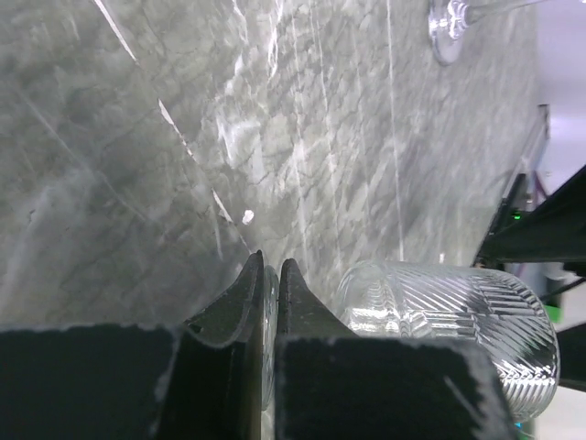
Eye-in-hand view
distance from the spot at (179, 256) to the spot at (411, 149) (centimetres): 20.3
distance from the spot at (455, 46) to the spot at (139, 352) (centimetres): 36.2
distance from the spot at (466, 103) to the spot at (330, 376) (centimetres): 38.1
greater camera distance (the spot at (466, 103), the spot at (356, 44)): spot at (466, 103)
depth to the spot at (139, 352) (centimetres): 3.3
